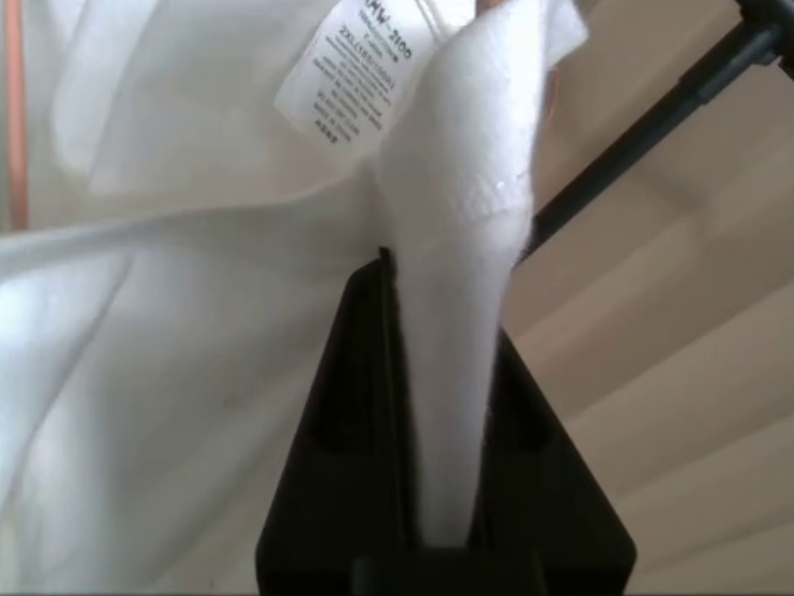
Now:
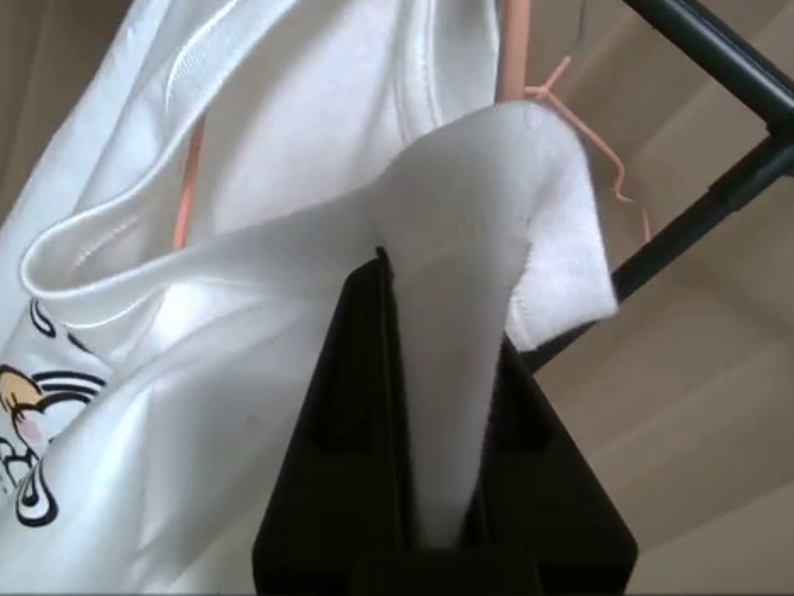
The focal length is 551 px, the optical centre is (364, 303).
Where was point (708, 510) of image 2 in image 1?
[622, 374]
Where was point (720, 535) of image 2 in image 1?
[631, 394]
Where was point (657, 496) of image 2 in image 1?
[578, 367]
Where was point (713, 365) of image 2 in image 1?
[631, 245]
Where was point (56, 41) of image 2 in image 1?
out of view
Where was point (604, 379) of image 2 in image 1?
[532, 267]
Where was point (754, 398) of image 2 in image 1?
[666, 271]
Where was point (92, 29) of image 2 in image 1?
out of view
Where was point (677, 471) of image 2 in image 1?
[596, 343]
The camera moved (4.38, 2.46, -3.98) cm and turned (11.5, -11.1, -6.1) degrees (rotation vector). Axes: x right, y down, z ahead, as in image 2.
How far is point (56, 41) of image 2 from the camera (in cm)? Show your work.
In image 1: out of view, so can't triangulate
Estimated depth ≈ 82.1 cm
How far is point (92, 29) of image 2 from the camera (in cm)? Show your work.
In image 1: out of view, so can't triangulate
Estimated depth ≈ 79.6 cm
